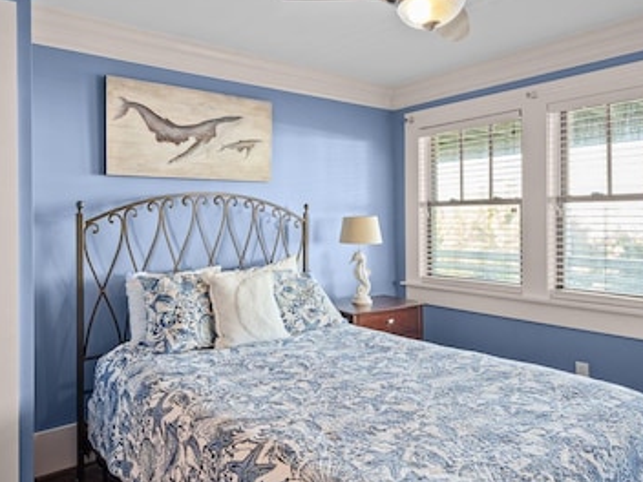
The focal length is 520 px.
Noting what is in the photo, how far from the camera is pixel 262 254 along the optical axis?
3.69 meters

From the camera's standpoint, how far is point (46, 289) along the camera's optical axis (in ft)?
8.85

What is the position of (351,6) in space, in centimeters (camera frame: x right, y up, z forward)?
(14, 123, 272)

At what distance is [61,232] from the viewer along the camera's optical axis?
2.73 m

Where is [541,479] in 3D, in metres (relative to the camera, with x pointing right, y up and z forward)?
(0.57, -0.63, 1.51)

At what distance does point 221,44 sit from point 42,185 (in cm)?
141

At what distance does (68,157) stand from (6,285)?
106cm

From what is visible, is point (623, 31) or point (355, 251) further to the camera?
point (355, 251)

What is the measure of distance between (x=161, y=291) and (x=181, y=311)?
16cm

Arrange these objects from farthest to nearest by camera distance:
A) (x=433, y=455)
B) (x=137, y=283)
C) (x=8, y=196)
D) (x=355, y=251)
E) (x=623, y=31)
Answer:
(x=355, y=251)
(x=623, y=31)
(x=137, y=283)
(x=8, y=196)
(x=433, y=455)

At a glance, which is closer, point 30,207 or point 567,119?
point 30,207

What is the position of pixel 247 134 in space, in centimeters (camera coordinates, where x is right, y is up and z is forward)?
(-53, 74, 354)

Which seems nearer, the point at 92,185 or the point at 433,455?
the point at 433,455

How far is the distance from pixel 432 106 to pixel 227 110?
5.81 ft

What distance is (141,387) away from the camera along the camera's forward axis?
2.17 m

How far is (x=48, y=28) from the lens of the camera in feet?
8.57

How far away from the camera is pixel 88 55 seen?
2.80 metres

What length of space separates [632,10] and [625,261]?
1.45 metres

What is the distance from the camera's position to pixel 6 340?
1.94 m

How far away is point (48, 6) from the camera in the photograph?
2.53m

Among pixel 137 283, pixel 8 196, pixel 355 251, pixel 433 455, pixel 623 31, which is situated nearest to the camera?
pixel 433 455

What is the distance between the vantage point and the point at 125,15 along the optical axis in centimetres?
268

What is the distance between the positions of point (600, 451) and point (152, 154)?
2563mm
